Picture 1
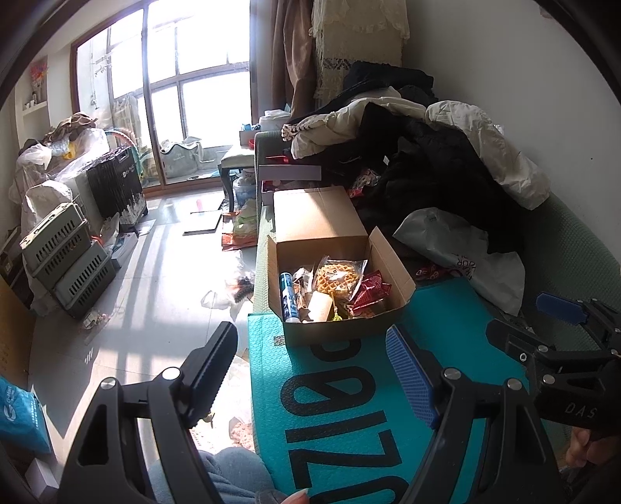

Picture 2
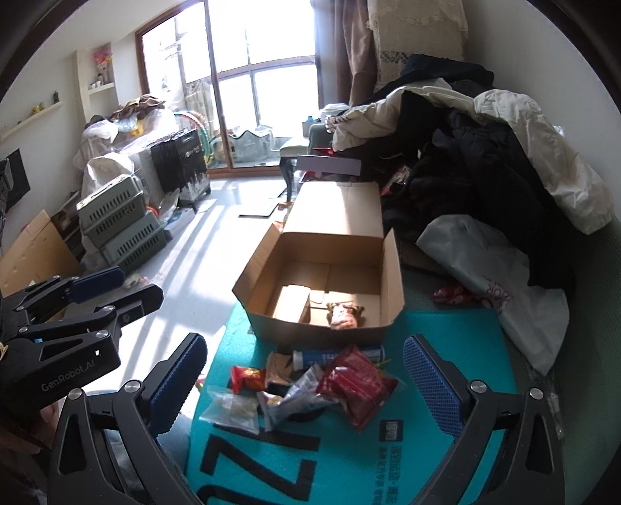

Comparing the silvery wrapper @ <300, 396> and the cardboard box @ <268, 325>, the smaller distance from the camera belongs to the silvery wrapper.
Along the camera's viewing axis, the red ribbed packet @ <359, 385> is 0.29 m out.
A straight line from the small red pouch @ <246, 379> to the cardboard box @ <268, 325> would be 0.10 m long.
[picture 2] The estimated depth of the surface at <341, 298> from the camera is 0.50 m.
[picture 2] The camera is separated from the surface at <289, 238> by 0.56 m.
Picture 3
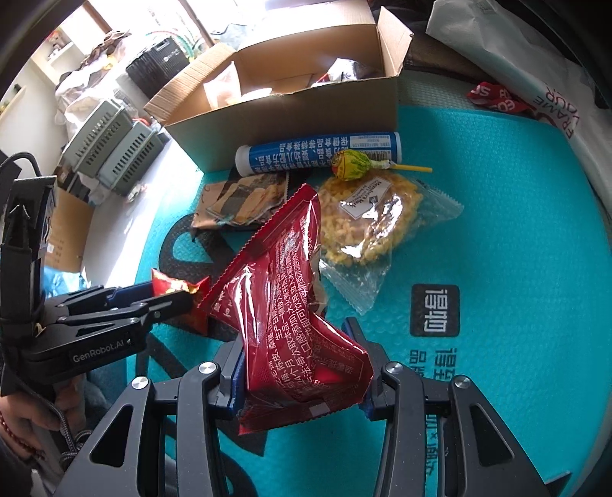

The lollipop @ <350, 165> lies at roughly 0.15 m from the camera.
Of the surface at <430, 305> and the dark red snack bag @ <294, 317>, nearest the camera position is the dark red snack bag @ <294, 317>.
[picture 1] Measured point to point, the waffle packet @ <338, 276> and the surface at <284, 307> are 0.14 m apart.
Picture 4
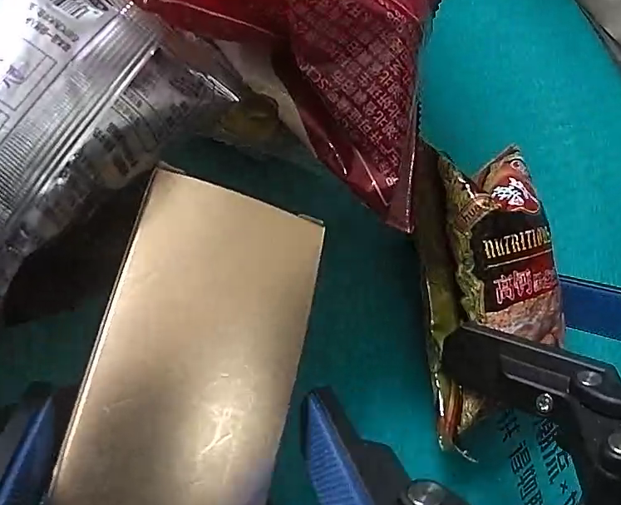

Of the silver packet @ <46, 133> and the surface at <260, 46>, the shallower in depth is the silver packet @ <46, 133>.
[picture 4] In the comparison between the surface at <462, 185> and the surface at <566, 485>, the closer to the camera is the surface at <462, 185>.
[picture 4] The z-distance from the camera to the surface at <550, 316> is 0.15 m.
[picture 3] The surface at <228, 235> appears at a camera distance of 0.22 m.
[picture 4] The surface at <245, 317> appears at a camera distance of 0.11 m.
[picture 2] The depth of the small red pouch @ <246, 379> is 0.34 m.
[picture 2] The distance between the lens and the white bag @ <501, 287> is 0.38 m.
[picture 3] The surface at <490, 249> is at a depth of 0.14 m.
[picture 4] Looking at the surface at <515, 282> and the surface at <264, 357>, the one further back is the surface at <515, 282>.
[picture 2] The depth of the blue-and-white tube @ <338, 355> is 0.33 m.
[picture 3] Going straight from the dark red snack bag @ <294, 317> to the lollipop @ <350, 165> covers 0.12 m.
